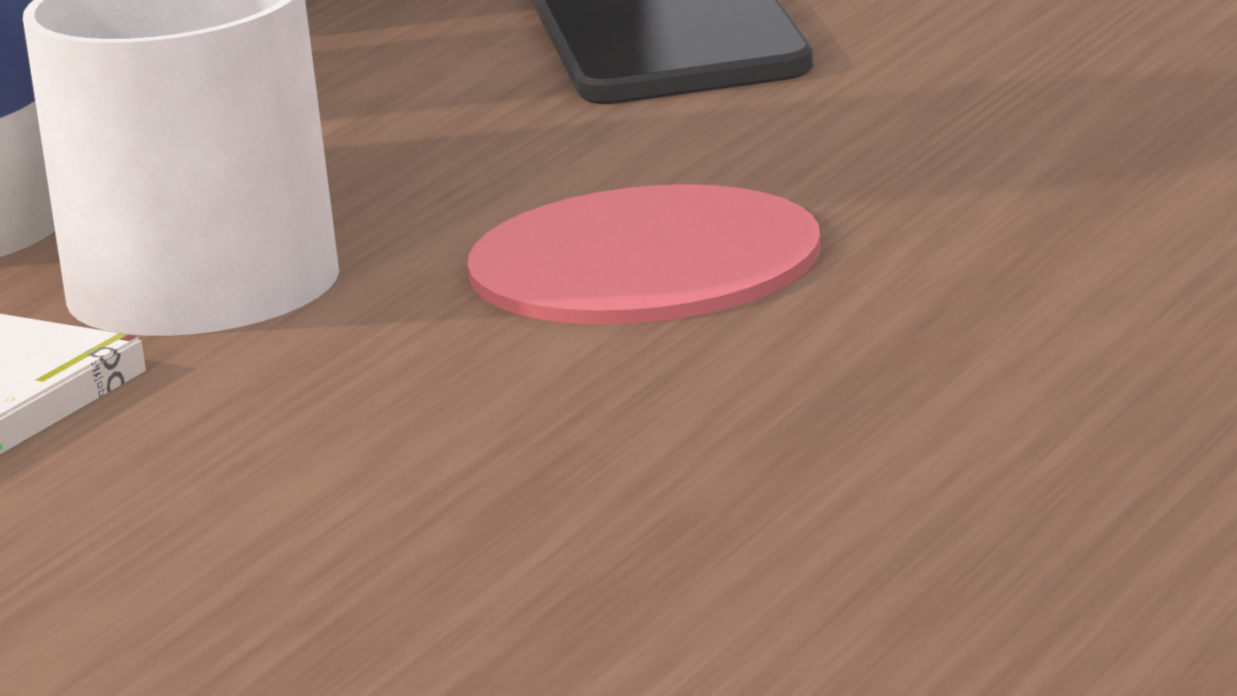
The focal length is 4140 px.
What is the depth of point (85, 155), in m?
1.101
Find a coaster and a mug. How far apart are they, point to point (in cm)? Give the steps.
Coaster: pixel (644, 254), depth ≈ 112.5 cm
Mug: pixel (182, 161), depth ≈ 109.4 cm
Gap in the image plane ≈ 12.5 cm
Depth gap = 112.5 - 109.4 = 3.1 cm
Straight-line distance = √(gap in the image plane² + depth gap²) = √(12.5² + 3.1²) = 12.9 cm
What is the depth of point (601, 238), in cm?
114.1
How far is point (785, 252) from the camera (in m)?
1.117
